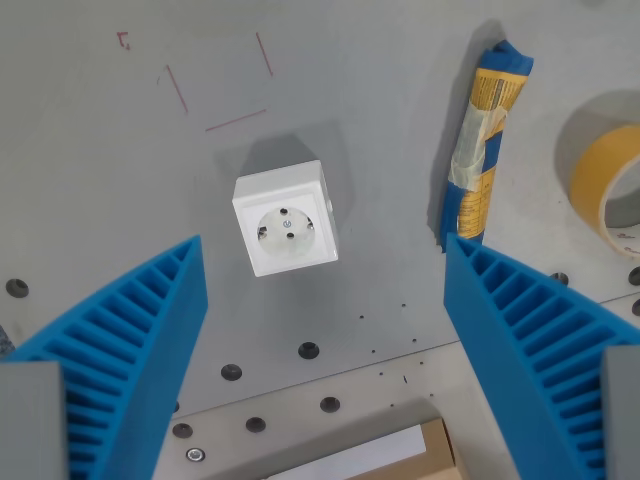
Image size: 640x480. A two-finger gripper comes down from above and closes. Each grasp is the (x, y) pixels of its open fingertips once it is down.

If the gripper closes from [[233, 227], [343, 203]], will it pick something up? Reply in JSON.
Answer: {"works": true}

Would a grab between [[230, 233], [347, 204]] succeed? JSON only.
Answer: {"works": true}

